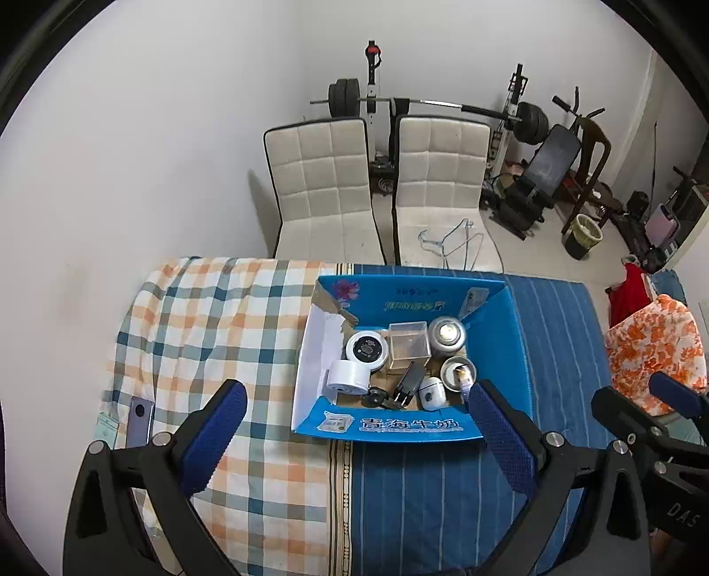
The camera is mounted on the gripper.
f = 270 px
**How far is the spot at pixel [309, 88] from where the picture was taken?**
151.3 centimetres

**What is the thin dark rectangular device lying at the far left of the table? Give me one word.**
Phone

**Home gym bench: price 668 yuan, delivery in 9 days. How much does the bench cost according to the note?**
668 yuan

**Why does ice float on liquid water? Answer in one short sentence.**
Ice floats because it is less dense than liquid water.

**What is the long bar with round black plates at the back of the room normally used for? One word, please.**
Weightlifting

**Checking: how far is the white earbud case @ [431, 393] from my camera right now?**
41.2 centimetres

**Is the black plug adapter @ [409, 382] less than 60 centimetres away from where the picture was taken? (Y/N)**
Y

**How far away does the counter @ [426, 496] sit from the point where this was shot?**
35.0 centimetres

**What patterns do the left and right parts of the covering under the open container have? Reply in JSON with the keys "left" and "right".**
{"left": "checked", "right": "striped"}

